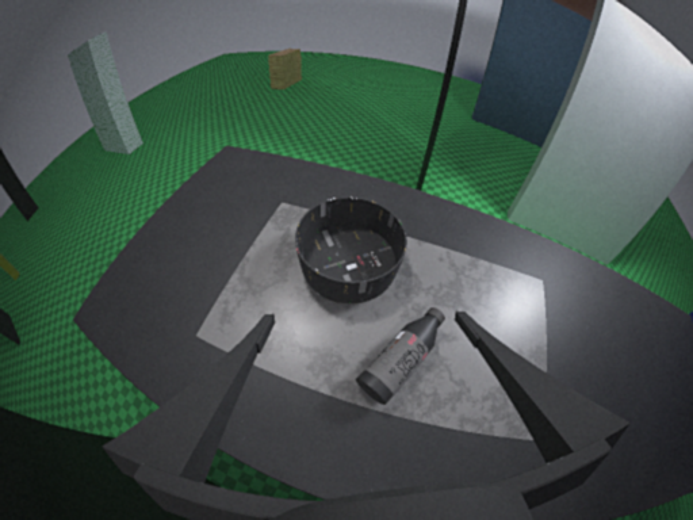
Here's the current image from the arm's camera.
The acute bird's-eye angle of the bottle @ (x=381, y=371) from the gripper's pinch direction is 46°.
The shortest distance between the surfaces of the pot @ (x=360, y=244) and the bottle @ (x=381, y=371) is 2.7 inches.
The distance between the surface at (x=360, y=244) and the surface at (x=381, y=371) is 9.7 inches.
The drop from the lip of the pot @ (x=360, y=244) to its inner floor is 2.6 inches.
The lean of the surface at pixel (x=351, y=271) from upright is 90°.
